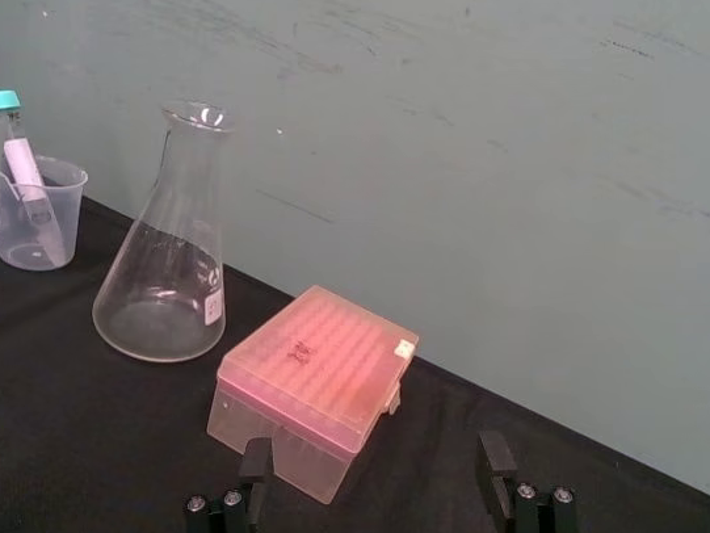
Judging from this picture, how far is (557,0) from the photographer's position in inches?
21.24

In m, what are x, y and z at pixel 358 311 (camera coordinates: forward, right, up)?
(0.353, 0.002, -0.031)

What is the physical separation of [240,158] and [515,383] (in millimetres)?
481

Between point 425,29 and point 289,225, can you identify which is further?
point 289,225

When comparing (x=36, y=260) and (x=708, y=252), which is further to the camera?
(x=708, y=252)

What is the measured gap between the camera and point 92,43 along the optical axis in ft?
2.393

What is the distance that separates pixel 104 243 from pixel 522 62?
464 mm

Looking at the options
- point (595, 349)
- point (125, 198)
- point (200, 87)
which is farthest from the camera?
point (125, 198)

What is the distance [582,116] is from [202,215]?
0.447 meters

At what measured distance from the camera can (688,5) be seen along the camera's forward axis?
0.508m

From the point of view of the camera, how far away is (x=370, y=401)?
0.904ft

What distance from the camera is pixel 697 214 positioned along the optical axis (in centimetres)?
56.1

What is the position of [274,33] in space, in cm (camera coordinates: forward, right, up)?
(64.2, -10.0, 29.0)

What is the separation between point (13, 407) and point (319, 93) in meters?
0.501

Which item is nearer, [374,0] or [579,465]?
[579,465]

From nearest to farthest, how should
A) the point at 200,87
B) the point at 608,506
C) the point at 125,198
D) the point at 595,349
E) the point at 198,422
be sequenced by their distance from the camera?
1. the point at 198,422
2. the point at 608,506
3. the point at 595,349
4. the point at 200,87
5. the point at 125,198

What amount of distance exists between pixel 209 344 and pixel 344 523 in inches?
5.48

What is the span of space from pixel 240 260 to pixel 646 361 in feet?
1.819

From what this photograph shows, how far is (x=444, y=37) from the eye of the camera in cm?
58.3

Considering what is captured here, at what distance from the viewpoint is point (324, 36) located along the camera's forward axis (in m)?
0.624

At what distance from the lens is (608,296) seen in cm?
61.5

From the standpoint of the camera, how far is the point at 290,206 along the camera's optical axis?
0.712m

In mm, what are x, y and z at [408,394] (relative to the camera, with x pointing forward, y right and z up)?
(384, 40, -95)
